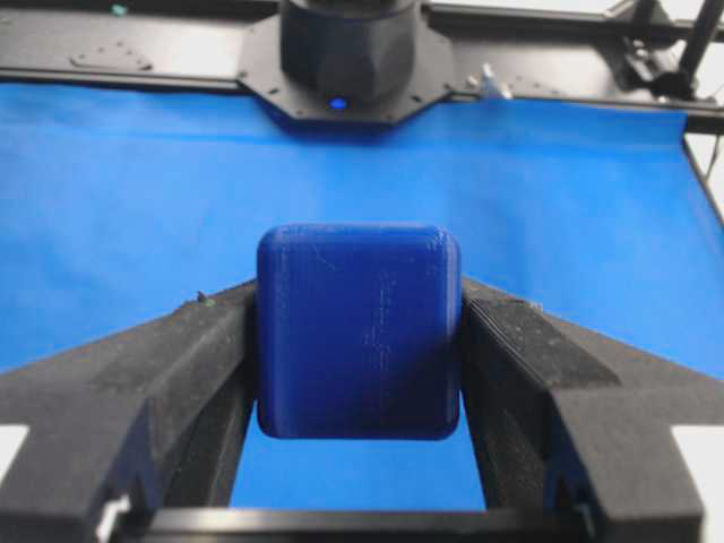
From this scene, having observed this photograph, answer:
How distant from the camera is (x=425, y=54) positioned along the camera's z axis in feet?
2.247

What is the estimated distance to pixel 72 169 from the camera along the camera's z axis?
0.588 meters

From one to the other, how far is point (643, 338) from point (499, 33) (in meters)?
0.401

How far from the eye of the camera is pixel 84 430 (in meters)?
0.090

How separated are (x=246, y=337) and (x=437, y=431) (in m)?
0.040

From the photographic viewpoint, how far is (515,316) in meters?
0.127

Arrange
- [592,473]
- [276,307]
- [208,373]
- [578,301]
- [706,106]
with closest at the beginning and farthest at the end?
[592,473] < [208,373] < [276,307] < [578,301] < [706,106]

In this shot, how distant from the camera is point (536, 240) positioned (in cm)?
56.2

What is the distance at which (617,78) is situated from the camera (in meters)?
0.722

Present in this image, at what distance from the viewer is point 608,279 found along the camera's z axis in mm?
539

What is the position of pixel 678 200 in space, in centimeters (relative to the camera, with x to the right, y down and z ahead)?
(27.6, -5.6, 60.2)

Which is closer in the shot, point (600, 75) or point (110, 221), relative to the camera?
point (110, 221)

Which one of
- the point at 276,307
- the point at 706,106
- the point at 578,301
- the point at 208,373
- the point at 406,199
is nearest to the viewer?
the point at 208,373

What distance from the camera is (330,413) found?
0.446 ft

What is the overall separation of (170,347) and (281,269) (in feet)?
0.100

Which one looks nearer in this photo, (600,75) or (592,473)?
(592,473)

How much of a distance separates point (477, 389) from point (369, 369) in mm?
22

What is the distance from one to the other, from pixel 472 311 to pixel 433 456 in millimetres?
325

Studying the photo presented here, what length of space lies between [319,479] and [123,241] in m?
0.238

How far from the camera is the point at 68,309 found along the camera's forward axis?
49.5 cm

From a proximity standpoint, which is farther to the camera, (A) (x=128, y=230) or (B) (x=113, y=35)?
(B) (x=113, y=35)

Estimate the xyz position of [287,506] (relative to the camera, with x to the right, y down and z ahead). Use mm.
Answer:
(-36, 138, 414)

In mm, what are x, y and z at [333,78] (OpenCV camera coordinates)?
(-14, -163, 622)
